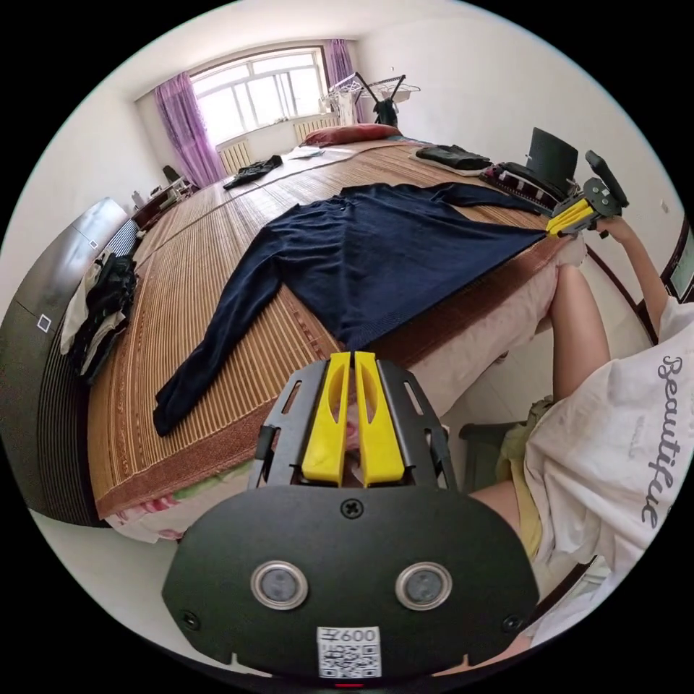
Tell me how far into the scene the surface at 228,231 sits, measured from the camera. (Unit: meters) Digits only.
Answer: 0.649
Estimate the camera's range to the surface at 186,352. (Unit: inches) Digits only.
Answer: 15.8
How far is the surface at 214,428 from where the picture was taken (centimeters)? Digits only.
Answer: 31.5
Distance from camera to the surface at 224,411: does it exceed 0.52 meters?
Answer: no
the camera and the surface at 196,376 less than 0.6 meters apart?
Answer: yes
